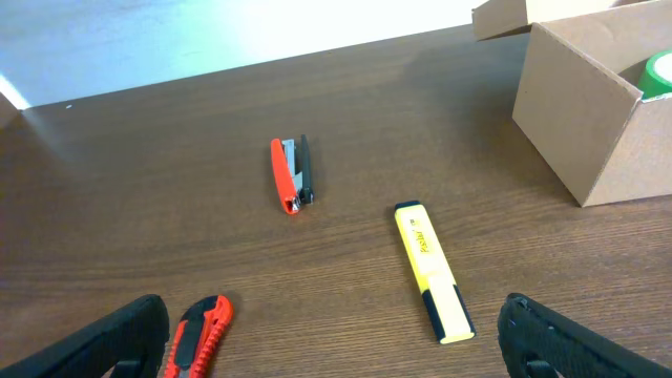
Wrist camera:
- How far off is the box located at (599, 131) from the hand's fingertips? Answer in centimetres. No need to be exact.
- Around 25 cm, I'd say.
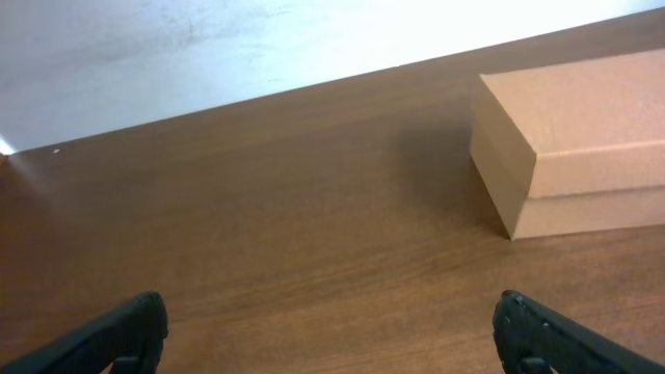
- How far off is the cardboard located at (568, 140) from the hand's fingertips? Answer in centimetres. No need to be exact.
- Around 24 cm, I'd say.
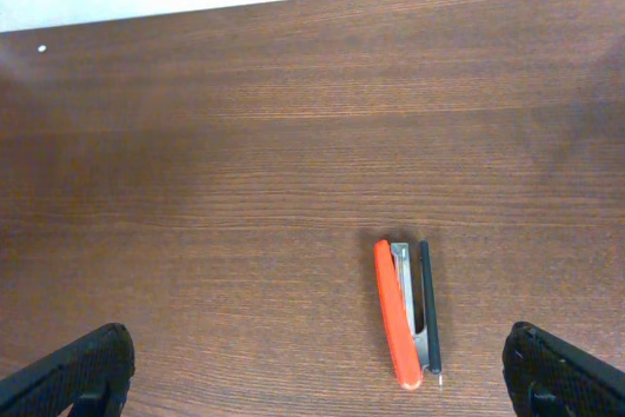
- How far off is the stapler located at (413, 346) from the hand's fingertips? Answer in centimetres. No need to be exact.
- Around 19 cm, I'd say.
